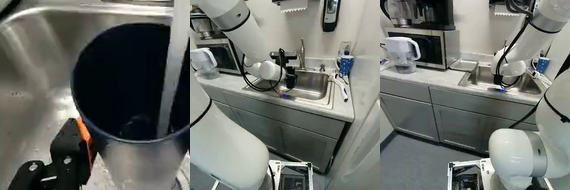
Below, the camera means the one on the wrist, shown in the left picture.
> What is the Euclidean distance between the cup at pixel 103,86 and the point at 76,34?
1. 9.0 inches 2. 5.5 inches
1.
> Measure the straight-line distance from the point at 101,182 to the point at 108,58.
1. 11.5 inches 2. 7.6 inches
1.
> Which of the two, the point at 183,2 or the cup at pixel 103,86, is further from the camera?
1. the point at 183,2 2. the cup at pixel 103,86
2.
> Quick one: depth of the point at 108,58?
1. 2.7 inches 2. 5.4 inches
2.
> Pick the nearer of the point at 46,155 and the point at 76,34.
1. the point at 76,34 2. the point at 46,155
1.
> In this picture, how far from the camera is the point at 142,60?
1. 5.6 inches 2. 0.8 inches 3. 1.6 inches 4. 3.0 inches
1.
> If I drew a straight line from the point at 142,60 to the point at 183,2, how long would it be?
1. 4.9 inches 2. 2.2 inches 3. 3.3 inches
2.
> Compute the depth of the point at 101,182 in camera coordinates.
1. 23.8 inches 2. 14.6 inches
2.
